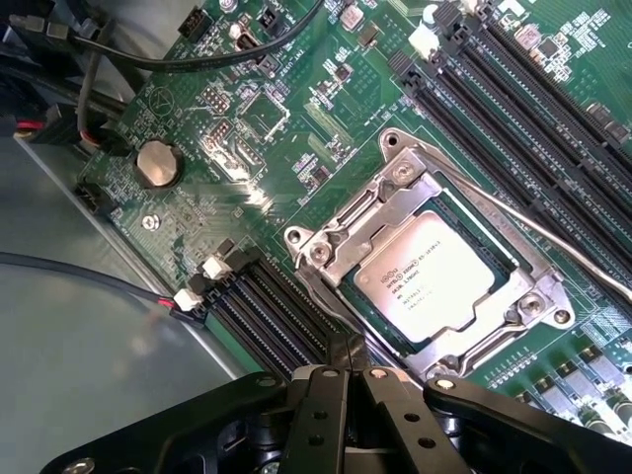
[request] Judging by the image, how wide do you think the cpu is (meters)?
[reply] Roughly 0.043 metres.
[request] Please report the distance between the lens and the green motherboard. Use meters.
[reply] Maybe 0.161 metres.
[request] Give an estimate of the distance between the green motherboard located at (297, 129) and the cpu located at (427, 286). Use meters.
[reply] Estimated: 0.082 metres.
